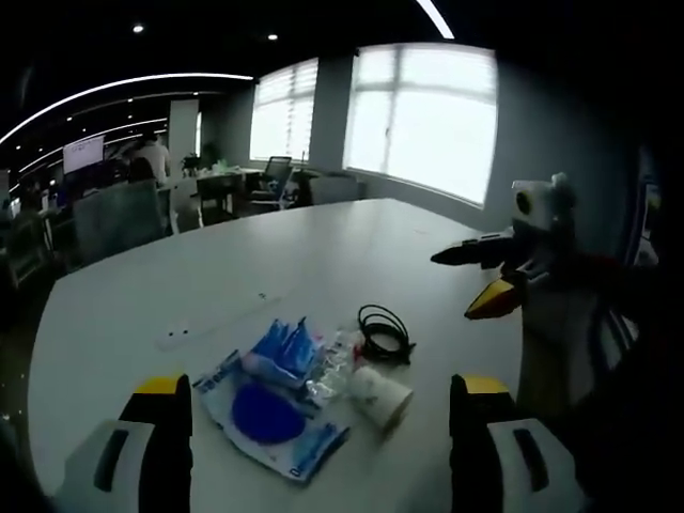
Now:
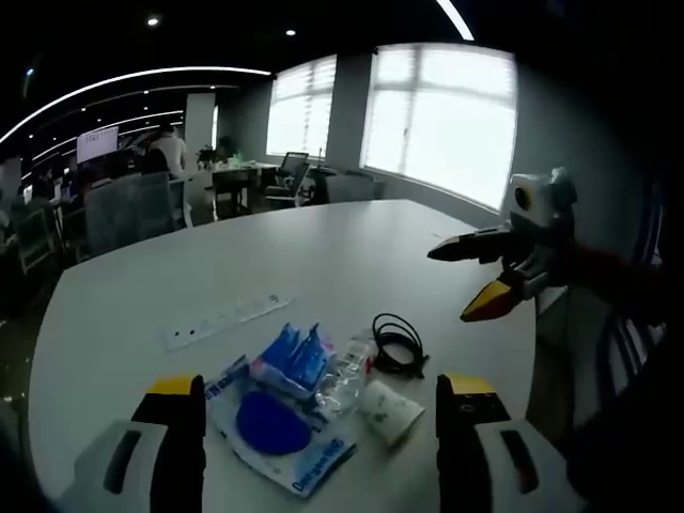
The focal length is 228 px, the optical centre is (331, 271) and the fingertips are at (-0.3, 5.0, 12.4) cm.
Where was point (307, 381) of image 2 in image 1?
[298, 370]
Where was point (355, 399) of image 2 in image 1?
[345, 385]
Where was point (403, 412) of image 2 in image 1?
[391, 394]
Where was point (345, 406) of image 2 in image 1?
[336, 393]
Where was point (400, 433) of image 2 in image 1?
[390, 415]
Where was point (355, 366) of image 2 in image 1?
[343, 354]
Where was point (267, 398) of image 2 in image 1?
[261, 388]
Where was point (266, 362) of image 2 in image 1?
[258, 355]
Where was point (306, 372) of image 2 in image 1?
[296, 362]
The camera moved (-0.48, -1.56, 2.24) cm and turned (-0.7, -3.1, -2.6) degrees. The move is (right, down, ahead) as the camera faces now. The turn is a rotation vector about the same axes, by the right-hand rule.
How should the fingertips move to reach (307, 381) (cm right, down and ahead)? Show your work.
Same point in image 1: (298, 370)
Lens distortion: too large to triangulate
Estimated depth ~ 30.1 cm
Right of the camera ~ -3.5 cm
Down from the camera ~ 15.8 cm
Offset = (right, down, depth) - fingertips = (-3.5, 15.8, 30.1) - (-0.3, 5.0, 12.4) = (-3.2, 10.8, 17.7) cm
Is that point where the fingertips would close? no
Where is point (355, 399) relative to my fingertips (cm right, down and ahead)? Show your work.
Same point in image 1: (345, 385)
Lens distortion: too large to triangulate
Estimated depth ~ 30.1 cm
Right of the camera ~ 3.6 cm
Down from the camera ~ 19.1 cm
Offset = (right, down, depth) - fingertips = (3.6, 19.1, 30.1) - (-0.3, 5.0, 12.4) = (3.9, 14.1, 17.7) cm
Is that point where the fingertips would close? no
